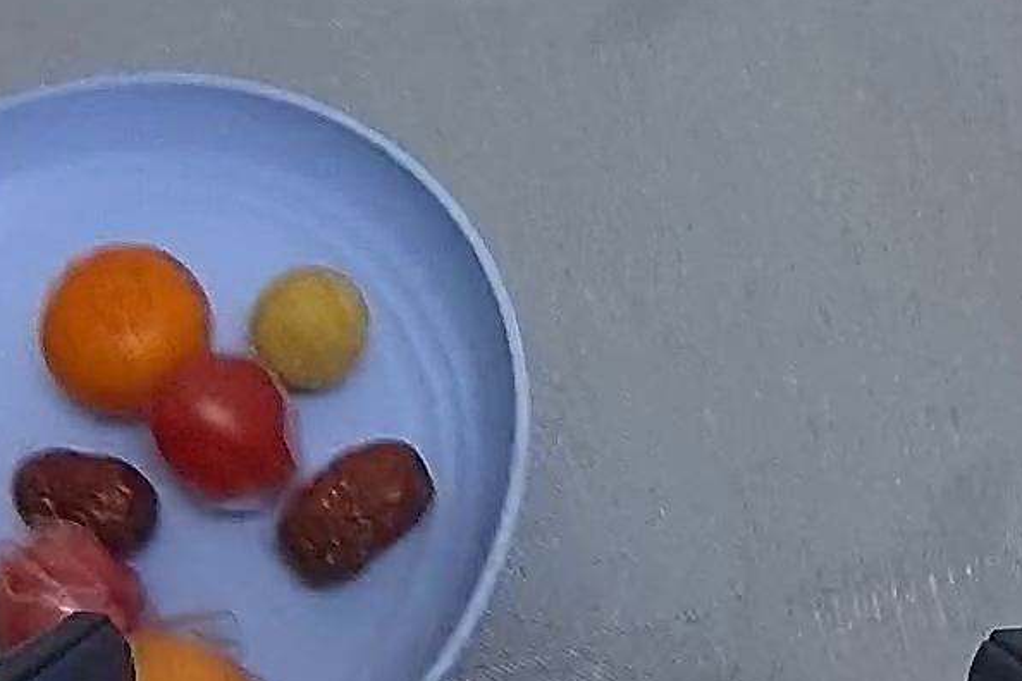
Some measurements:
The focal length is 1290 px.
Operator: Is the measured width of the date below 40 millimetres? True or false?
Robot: True.
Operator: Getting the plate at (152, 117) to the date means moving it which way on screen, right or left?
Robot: Right.
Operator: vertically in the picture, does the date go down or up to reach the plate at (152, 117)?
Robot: Up.
